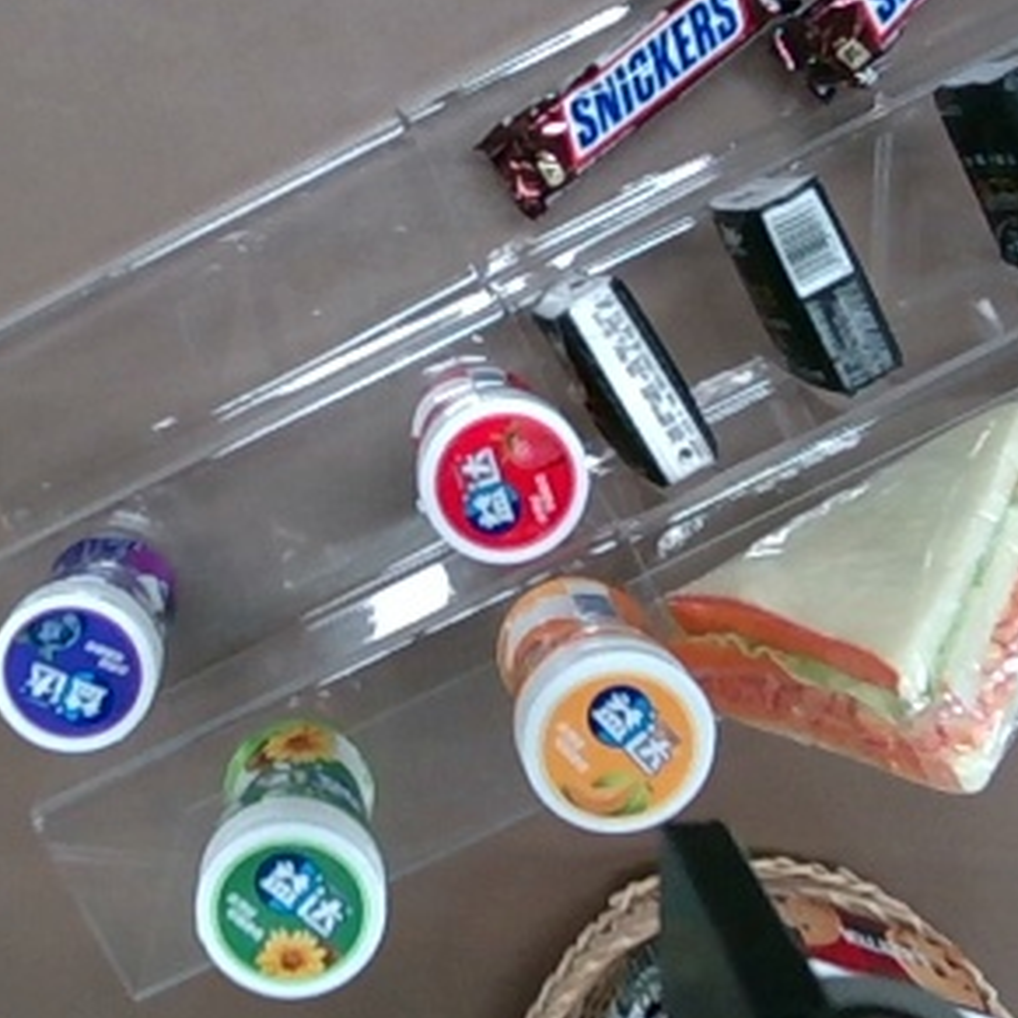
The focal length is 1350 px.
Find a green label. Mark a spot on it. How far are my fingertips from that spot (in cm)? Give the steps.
Where the fingertips would meet: pixel (276, 836), depth: about 15.5 cm
Green label: pixel (288, 911), depth: about 38.6 cm
Ahead = object depth - fingertip depth = 38.6 - 15.5 = 23.1 cm
Right of the fingertips: about -1.1 cm
Down from the fingertips: about 10.2 cm
Straight-line distance = sqrt(ahead^2 + right^2 + down^2) = sqrt(23.1^2 + (-1.1)^2 + 10.2^2) = 25.3 cm
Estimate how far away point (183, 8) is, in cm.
57.7
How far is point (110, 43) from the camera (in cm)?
57.9
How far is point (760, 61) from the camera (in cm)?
57.4
